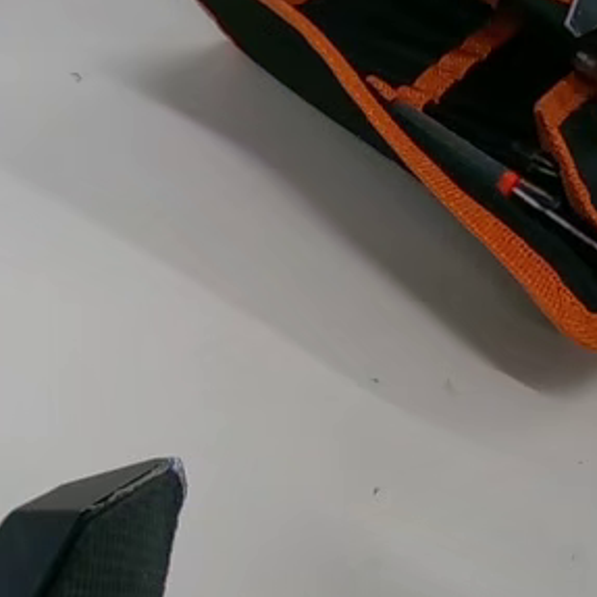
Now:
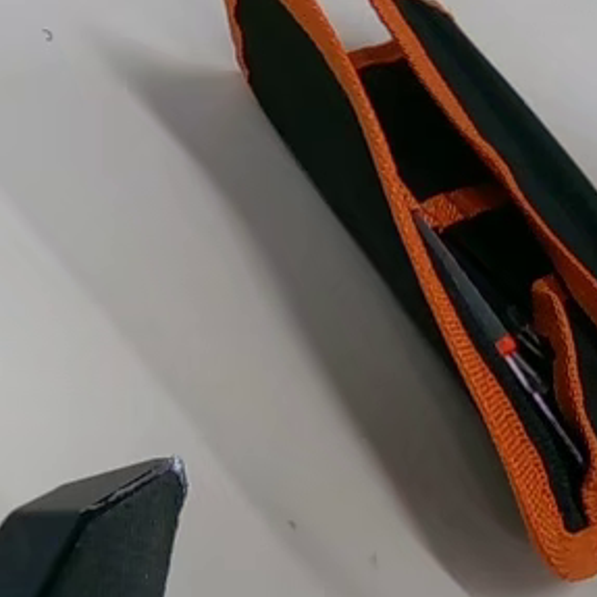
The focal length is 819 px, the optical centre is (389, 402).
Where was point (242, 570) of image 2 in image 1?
[342, 425]
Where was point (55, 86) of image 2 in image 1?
[86, 114]
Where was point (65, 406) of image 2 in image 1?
[176, 352]
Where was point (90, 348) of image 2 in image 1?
[180, 304]
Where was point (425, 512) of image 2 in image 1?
[481, 337]
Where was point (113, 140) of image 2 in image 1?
[144, 138]
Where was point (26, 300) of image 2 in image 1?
[122, 286]
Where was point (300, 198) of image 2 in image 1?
[307, 121]
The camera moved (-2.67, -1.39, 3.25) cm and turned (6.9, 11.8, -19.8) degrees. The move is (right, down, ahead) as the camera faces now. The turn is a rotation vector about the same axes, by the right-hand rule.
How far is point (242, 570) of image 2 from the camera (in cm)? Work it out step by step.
Same point in image 1: (342, 425)
Lens distortion: small
With the camera's turn undone = (342, 425) rotated by (-6.9, -11.8, 19.8) degrees = (147, 477)
Disparity in x = 147 - 242 = -95 px
Pixels from centre = 147 - 389 = -242 px
Depth = (focal length * move right - pixels from centre * move ahead) / disparity = (819 * (-2.67) - (-242) * 3.25) / (-95) = (-2186.73 - (-786.5)) / (-95) = -1400.23 / (-95) = 14.7 cm
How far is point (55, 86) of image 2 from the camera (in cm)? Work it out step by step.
Same point in image 1: (86, 114)
Lens distortion: small
With the camera's turn undone = (86, 114) rotated by (-6.9, -11.8, 19.8) degrees = (7, 82)
Disparity in x = 7 - 55 = -48 px
Pixels from centre = 7 - 389 = -382 px
Depth = (focal length * move right - pixels from centre * move ahead) / disparity = (819 * (-2.67) - (-382) * 3.25) / (-48) = (-2186.73 - (-1241.5)) / (-48) = -945.23 / (-48) = 19.7 cm
